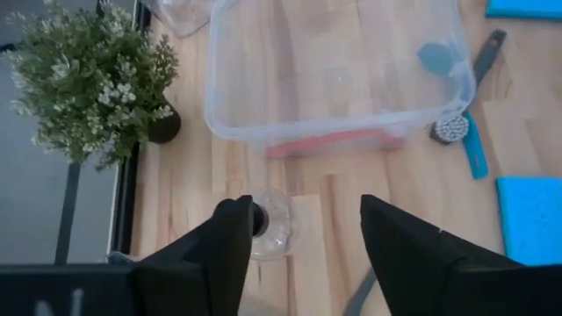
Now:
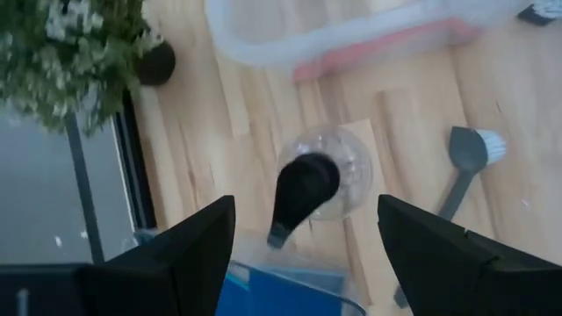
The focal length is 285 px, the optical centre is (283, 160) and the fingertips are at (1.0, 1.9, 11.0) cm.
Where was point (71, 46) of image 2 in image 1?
[110, 108]
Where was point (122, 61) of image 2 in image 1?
[140, 122]
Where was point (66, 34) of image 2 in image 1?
[109, 101]
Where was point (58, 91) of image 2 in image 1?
[90, 135]
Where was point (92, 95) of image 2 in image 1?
[111, 142]
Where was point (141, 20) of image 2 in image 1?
[161, 98]
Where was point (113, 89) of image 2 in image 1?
[127, 140]
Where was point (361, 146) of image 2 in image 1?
[309, 214]
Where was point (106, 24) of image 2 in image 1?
[137, 98]
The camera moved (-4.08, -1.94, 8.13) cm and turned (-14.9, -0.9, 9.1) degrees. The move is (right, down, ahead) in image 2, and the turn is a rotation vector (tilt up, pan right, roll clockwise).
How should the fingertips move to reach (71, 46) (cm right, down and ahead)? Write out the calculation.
In image 1: (110, 108)
Lens distortion: small
Without the rotation = (110, 108) rotated by (14.9, 0.9, -9.1) degrees = (91, 58)
Shift in x = 91 - 71 = 20 px
Pixels from centre = 91 - 283 = -192 px
Depth = (focal length * move right - pixels from centre * move ahead) / shift = (285 * (-4.08) - (-192) * 8.13) / 20 = (-1162.8 - (-1560.96)) / 20 = 398.16 / 20 = 19.9 cm
Right of the camera ~ -15.0 cm
Down from the camera ~ -8.2 cm
Offset = (right, down, depth) - fingertips = (-15.0, -8.2, 19.9) - (1.0, 1.9, 11.0) = (-16.0, -10.1, 8.9) cm
Is that point where the fingertips would close? no
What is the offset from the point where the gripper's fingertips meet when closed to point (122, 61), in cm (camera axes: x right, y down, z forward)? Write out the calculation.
In image 1: (140, 122)
Lens distortion: small
Without the rotation = (140, 122) rotated by (14.9, 0.9, -9.1) degrees = (127, 68)
Shift in y = 68 - 61 = 7 px, too small to triangulate
Depth ~ 23.6 cm
Right of the camera ~ -13.5 cm
Down from the camera ~ -8.3 cm
Offset = (right, down, depth) - fingertips = (-13.5, -8.3, 23.6) - (1.0, 1.9, 11.0) = (-14.5, -10.2, 12.6) cm
Is that point where the fingertips would close? no
